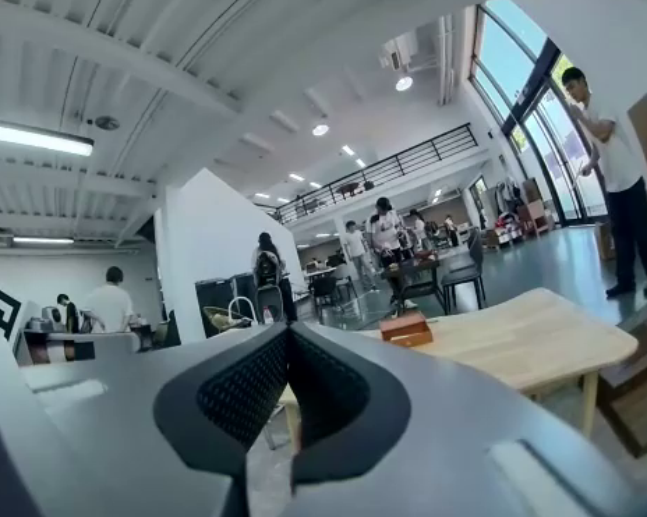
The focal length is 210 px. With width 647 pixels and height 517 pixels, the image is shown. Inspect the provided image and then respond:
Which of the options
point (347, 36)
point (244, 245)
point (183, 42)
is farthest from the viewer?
point (244, 245)

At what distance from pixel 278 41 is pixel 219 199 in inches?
129.81

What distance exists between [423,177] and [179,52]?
658.1 cm

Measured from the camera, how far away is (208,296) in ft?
8.593

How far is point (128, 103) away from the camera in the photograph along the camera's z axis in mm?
1011

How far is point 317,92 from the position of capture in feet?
17.082

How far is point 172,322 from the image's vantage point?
237.3cm

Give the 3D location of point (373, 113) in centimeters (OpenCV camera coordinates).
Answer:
(185.1, -490.3, 622.0)

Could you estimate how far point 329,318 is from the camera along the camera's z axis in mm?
3516

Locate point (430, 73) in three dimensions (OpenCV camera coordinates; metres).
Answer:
(3.477, -5.400, 4.675)

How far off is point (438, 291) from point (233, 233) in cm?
353.3

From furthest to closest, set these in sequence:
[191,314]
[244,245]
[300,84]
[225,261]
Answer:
[244,245] > [225,261] > [191,314] > [300,84]

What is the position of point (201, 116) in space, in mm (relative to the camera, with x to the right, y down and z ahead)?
(-1147, -1336, 1515)

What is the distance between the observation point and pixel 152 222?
3133 millimetres

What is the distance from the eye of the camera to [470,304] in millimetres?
2243

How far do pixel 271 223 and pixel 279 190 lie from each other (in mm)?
3969

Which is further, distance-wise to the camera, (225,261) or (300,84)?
(225,261)

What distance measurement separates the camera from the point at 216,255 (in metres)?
3.320

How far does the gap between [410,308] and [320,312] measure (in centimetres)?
180.2

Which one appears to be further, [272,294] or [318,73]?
[272,294]

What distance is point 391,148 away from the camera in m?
6.392

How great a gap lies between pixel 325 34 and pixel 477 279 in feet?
8.633

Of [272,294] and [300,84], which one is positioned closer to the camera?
[300,84]
